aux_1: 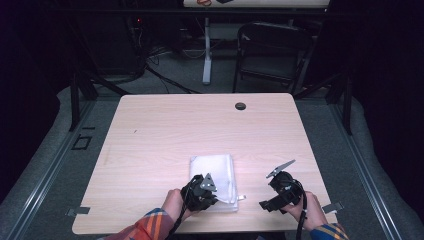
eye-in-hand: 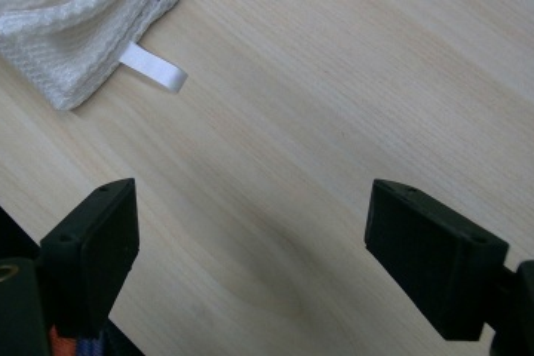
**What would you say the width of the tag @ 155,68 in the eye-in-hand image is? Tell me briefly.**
About 1.1 centimeters.

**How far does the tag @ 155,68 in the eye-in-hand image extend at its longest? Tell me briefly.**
around 3.2 centimeters

